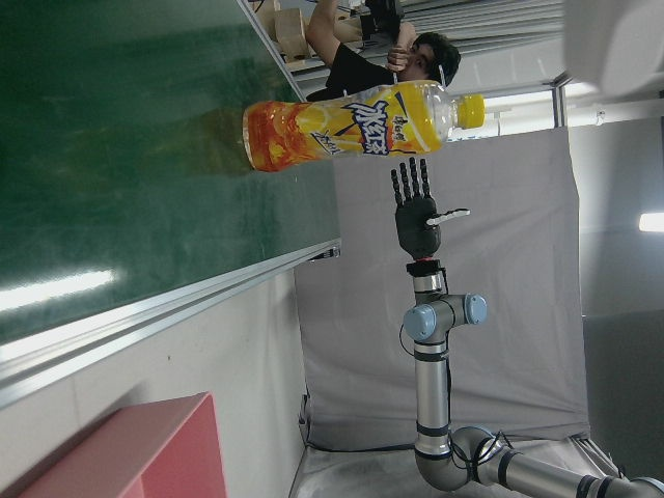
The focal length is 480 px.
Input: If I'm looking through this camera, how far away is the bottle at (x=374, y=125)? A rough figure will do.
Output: 42 cm
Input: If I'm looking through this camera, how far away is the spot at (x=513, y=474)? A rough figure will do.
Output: 111 cm
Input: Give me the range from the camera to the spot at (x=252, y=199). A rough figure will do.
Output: 44 cm
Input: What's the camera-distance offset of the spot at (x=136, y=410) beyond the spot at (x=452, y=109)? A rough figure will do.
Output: 11 cm
